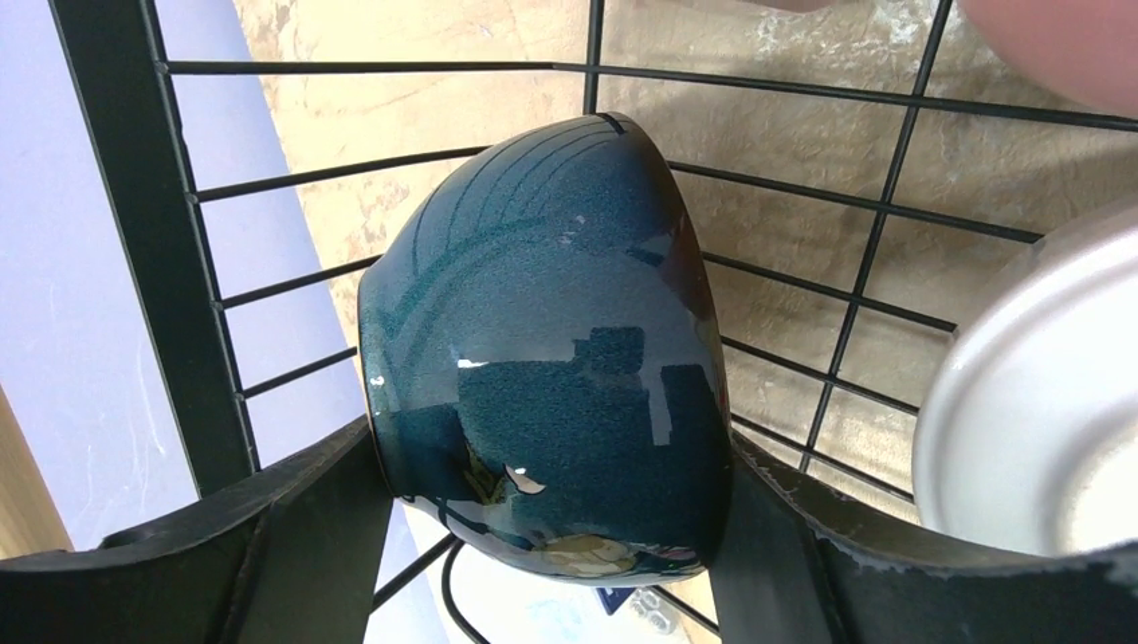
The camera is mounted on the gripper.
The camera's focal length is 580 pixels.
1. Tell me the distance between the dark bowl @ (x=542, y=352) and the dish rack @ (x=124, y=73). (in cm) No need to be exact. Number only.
10
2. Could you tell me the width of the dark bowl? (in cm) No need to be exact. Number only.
7
